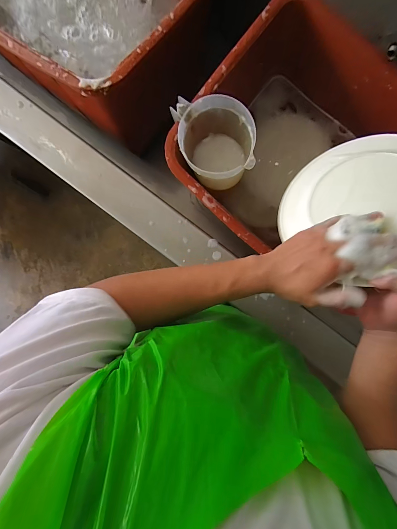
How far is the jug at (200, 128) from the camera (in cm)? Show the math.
Opposite edges: (213, 94), (213, 190)
Actual size ≈ 20.7 cm
Size in pixels = 190 - 94 = 96 px
Focal length ≈ 260 px
Distance = focal length · actual size / size in pixels = 260 · 20.7 / 96 = 56.1 cm
